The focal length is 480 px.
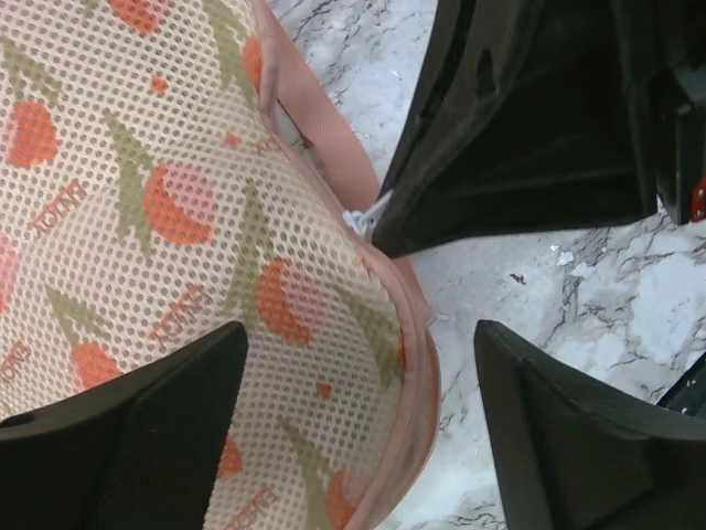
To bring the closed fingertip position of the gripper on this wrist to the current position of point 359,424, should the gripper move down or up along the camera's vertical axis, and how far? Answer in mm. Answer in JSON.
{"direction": "down", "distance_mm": 31}

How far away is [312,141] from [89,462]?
177 millimetres

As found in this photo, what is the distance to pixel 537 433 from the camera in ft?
0.261

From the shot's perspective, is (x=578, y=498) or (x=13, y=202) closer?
(x=578, y=498)

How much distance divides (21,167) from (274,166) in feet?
0.262

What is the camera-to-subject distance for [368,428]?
15.5 centimetres

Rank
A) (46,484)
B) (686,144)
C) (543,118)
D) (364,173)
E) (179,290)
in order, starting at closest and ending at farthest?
(46,484) < (686,144) < (543,118) < (179,290) < (364,173)

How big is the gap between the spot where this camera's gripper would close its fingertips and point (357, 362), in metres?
0.011

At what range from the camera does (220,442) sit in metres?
0.115

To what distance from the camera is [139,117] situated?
0.158m

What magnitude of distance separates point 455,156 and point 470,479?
168mm

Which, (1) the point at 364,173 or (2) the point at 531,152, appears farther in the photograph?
(1) the point at 364,173

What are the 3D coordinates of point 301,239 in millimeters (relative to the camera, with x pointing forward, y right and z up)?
(148, -15, 8)

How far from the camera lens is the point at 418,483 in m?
0.216

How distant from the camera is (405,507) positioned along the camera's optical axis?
0.706 feet

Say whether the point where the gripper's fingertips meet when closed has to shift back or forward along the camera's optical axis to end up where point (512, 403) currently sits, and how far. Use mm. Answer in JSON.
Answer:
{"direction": "back", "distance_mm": 55}

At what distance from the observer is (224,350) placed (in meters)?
0.120

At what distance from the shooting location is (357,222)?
152mm

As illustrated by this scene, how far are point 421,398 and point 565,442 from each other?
8.8cm

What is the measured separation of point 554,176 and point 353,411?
0.308 ft

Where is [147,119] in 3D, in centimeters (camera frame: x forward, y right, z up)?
(15.8, -6.6, 4.7)

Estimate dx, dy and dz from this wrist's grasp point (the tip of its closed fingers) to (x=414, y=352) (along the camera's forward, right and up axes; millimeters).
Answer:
(0, 17, -7)

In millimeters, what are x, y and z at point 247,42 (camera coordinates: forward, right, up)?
(169, -36, 77)

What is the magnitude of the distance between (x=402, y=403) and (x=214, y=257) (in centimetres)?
7.4

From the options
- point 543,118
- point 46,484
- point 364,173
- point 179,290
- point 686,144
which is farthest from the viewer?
point 364,173

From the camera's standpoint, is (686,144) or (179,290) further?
(179,290)

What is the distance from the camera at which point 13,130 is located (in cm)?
15.6
